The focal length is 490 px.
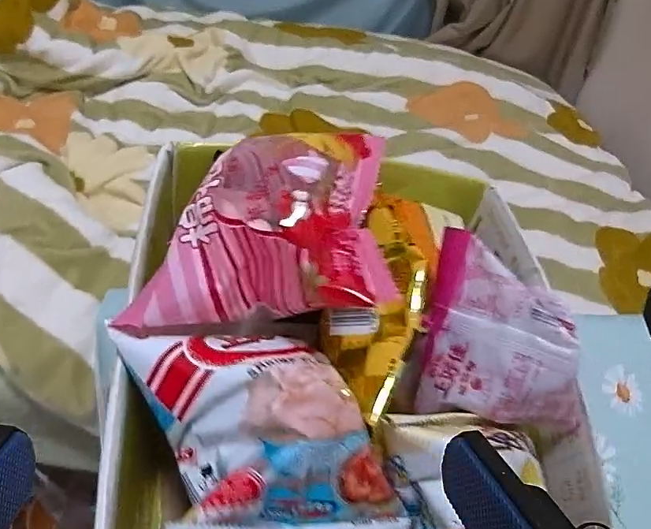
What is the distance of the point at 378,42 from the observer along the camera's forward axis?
1.170 m

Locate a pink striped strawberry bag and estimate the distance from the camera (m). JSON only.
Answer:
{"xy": [275, 236], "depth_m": 0.185}

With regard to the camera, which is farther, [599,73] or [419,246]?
[599,73]

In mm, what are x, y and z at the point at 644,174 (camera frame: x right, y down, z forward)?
(925, -264, 1157)

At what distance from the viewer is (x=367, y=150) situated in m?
0.242

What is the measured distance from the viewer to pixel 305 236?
0.608 ft

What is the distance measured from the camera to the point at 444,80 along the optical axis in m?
1.071

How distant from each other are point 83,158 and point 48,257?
23.8cm

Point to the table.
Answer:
(650, 441)

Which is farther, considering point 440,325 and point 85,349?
point 85,349

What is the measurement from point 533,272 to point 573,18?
1.417 metres

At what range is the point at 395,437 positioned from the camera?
0.199m

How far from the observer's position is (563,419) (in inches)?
8.82

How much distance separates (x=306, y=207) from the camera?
0.615 ft

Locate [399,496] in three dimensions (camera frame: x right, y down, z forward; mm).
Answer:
(38, 106, 207)

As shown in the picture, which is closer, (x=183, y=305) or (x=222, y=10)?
(x=183, y=305)

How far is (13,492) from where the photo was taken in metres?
0.082

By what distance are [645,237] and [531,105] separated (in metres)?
0.453

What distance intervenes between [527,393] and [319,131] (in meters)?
0.728
